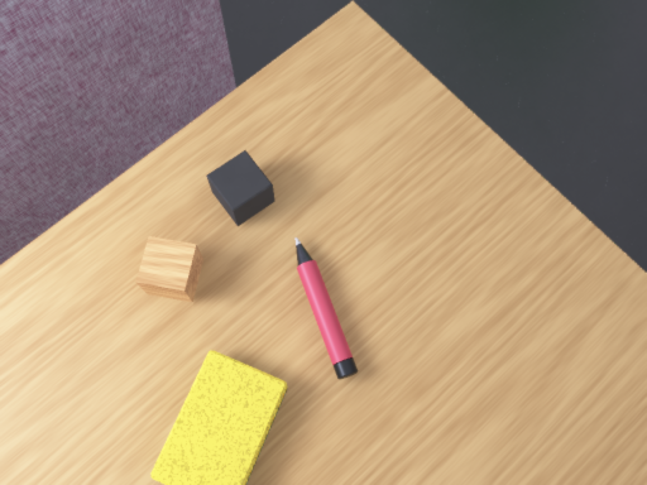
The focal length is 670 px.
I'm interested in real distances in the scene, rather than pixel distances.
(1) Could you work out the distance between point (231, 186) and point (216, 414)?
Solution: 19.2 centimetres
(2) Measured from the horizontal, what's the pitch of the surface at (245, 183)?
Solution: 0 degrees
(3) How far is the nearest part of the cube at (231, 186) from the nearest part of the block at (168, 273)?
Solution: 4.2 centimetres
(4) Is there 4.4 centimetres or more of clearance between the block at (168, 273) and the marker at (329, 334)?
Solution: Yes
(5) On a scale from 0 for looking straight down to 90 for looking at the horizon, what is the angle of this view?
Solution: 18 degrees
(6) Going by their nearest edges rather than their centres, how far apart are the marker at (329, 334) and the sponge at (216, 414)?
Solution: 4.2 centimetres
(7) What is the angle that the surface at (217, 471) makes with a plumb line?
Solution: 90 degrees
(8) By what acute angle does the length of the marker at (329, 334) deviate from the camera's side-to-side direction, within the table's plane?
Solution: 70 degrees
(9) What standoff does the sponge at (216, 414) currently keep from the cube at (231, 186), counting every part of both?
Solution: 11.7 centimetres
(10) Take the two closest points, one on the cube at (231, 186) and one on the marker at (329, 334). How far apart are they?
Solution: 4.3 centimetres
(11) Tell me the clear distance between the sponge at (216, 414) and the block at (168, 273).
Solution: 5.0 centimetres
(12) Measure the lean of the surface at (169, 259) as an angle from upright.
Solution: 90 degrees
